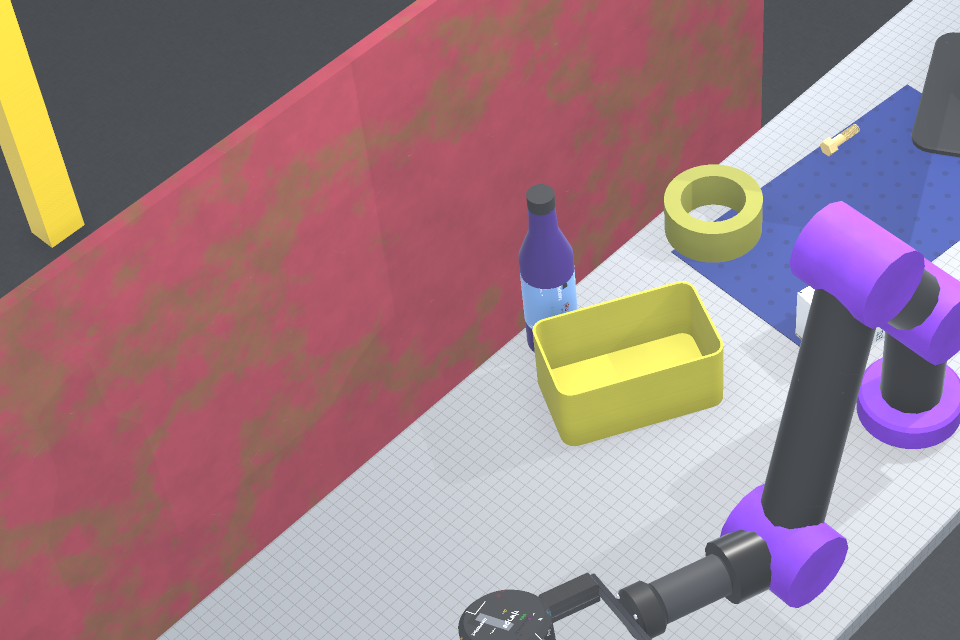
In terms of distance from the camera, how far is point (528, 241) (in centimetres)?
217.7

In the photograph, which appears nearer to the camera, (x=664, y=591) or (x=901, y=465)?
(x=664, y=591)

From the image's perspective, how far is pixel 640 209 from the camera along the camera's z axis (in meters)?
3.095

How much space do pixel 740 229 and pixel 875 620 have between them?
2.626ft

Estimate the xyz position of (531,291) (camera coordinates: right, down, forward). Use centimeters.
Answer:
(5.6, -3.1, 221.3)

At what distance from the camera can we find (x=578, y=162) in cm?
289.6

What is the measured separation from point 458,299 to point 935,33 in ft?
2.437

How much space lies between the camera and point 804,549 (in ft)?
6.375

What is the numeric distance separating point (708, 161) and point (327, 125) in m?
0.923

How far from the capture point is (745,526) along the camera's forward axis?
1978 millimetres

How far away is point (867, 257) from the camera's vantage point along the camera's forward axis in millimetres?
1873

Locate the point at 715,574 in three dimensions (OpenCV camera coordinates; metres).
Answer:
(0.227, 0.246, 1.954)

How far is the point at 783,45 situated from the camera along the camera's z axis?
3701mm

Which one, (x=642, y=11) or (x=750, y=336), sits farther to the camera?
(x=642, y=11)

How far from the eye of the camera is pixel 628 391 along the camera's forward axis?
7.079ft

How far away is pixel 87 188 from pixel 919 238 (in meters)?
1.745

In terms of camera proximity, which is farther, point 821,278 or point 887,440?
point 887,440

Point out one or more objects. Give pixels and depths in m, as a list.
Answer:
- bottle [545,262]: 2.178 m
- bolt [838,140]: 2.459 m
